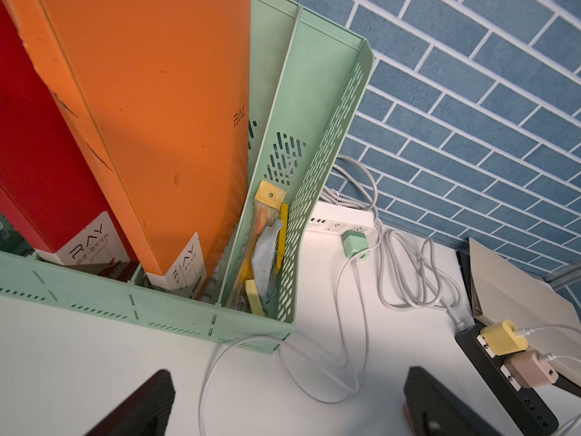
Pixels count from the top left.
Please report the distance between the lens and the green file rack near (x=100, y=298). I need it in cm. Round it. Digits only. 23
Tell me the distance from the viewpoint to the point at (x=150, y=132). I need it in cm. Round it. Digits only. 17
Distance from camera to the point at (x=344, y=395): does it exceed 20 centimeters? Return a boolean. True
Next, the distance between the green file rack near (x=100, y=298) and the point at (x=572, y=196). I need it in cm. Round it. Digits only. 82
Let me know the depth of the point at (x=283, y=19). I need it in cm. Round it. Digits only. 29
